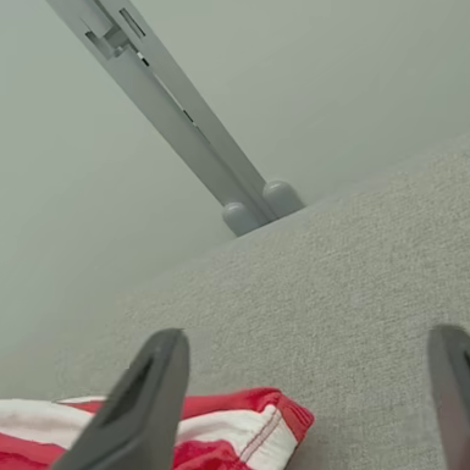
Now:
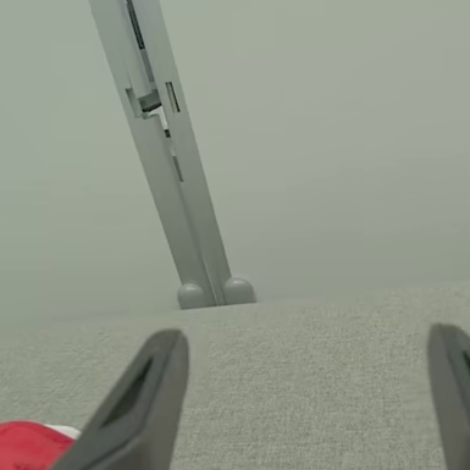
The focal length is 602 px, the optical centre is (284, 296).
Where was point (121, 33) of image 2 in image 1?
out of view
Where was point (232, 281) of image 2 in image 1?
[269, 187]
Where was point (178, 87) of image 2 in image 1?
[134, 11]
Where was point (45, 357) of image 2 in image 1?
[87, 347]
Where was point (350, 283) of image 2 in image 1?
[388, 147]
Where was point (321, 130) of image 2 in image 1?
out of view
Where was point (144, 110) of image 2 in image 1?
[116, 48]
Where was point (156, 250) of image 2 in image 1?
[186, 182]
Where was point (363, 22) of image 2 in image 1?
out of view
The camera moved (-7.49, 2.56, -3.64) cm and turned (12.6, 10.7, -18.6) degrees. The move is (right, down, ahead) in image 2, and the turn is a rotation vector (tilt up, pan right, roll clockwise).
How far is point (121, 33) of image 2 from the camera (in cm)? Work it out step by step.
Match in image 1: out of view, so can't triangulate
Depth ≈ 68.5 cm
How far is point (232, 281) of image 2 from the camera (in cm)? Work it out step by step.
Match in image 1: (269, 187)
Lens distortion: small
Without the rotation = (269, 187) rotated by (-12.6, -10.7, 18.6) degrees = (172, 301)
Disparity in x = 172 - 232 = -60 px
Pixels from centre = 172 - 284 = -112 px
Depth = (focal length × move right - pixels from centre × move ahead) / disparity = (602 × (-7.49) - (-112) × (-3.64)) / (-60) = (-4508.98 - 407.68) / (-60) = -4916.66 / (-60) = 81.9 cm
